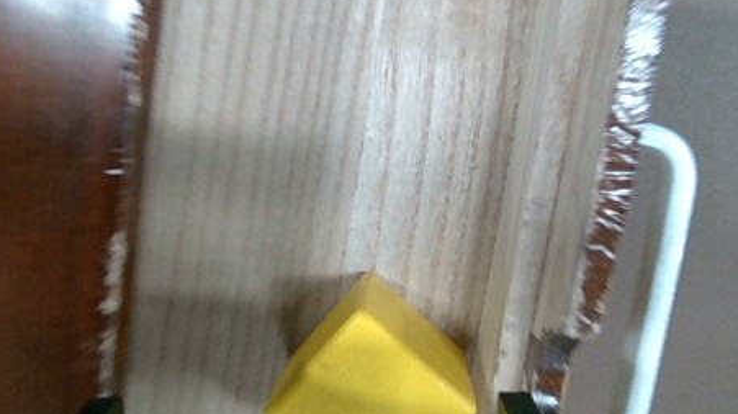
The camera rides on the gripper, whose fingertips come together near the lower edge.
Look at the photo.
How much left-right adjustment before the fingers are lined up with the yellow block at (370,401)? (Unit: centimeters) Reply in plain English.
About 1.6 centimetres to the right.
